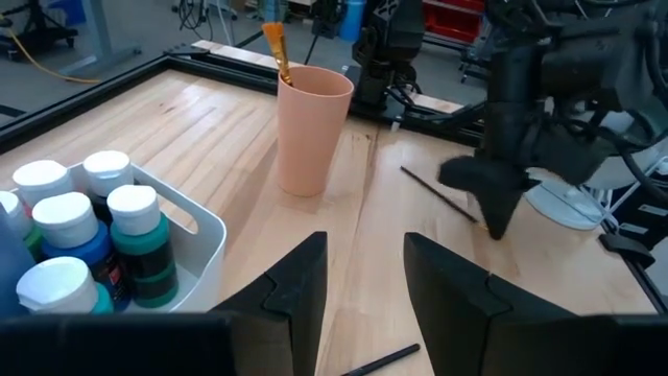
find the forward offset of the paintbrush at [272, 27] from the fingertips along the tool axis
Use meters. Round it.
0.24 m forward.
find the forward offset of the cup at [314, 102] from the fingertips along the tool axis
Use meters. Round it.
0.23 m forward.
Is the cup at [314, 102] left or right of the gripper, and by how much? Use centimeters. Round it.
Best guess: 3 cm to the left.
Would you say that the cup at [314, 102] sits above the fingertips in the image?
Yes.
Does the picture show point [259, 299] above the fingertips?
No.
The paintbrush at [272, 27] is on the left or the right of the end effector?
Left.
